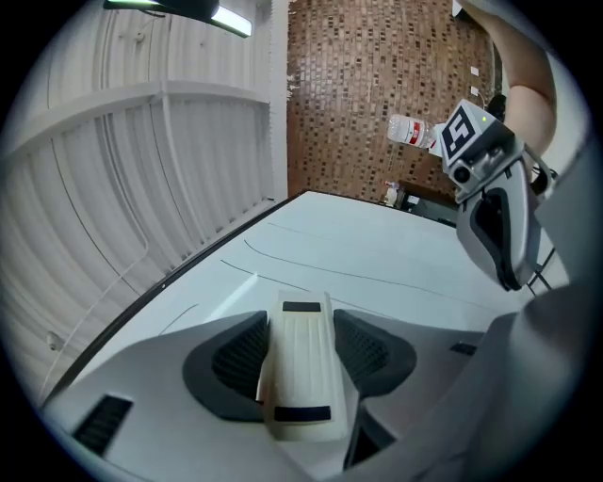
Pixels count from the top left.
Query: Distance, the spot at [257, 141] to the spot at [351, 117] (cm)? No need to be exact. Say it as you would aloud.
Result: One hundred forty centimetres
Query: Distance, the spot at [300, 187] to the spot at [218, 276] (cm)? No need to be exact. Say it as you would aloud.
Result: Two hundred twelve centimetres
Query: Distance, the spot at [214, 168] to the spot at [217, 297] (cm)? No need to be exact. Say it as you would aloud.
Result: One hundred eighty centimetres
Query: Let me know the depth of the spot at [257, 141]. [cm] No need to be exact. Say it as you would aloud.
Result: One hundred ninety-one centimetres
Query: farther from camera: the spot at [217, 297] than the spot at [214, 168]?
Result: No
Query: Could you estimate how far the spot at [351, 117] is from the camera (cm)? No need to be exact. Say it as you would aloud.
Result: One hundred thirty-four centimetres
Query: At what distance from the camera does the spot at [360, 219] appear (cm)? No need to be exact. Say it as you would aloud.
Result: Forty-two centimetres
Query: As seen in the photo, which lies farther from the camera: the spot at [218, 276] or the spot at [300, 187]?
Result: The spot at [300, 187]
